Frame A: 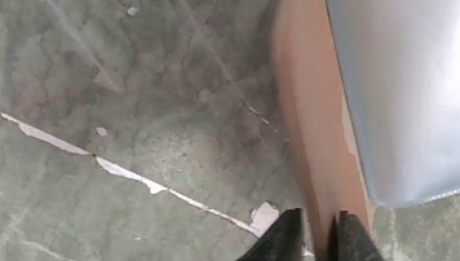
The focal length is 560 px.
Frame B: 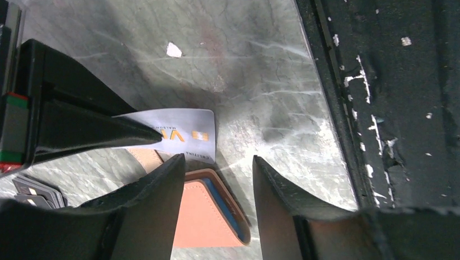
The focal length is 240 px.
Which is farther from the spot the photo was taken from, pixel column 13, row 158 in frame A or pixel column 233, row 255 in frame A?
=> pixel column 233, row 255 in frame A
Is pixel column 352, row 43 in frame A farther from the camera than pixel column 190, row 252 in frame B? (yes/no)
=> no
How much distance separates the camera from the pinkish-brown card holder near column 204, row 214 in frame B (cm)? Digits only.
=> 18.5
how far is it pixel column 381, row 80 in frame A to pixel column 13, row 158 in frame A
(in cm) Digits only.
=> 10.8
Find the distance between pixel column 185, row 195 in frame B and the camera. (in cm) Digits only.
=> 17.9
